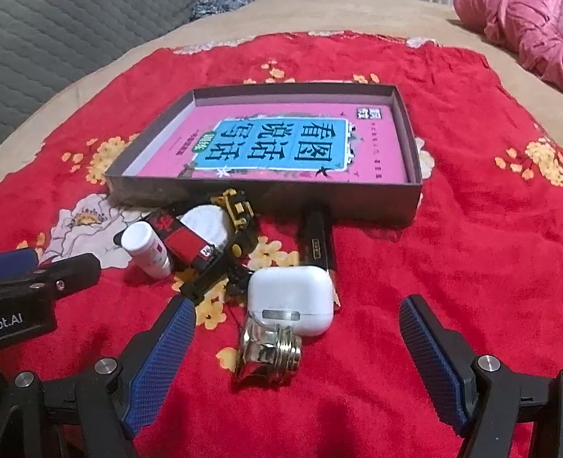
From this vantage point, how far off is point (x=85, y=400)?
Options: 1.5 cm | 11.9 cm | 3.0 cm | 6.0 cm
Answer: 6.0 cm
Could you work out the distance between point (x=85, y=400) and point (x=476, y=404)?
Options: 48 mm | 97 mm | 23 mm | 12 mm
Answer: 97 mm
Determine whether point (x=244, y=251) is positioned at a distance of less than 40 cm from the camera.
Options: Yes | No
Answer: Yes
